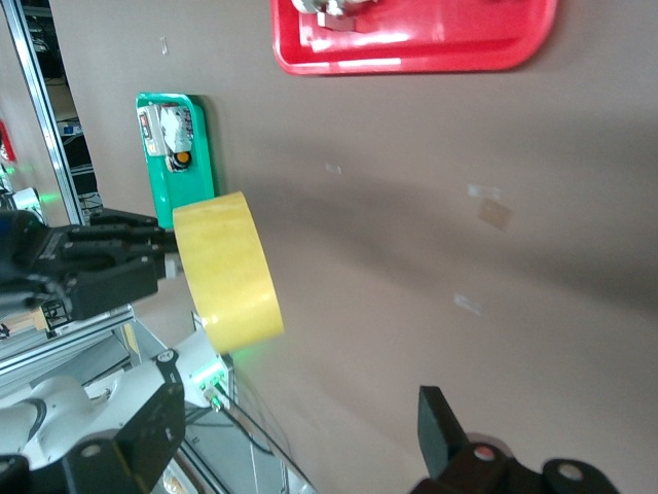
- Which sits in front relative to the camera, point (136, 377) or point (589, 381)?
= point (589, 381)
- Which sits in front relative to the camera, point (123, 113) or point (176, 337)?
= point (123, 113)
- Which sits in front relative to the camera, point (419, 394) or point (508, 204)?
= point (419, 394)
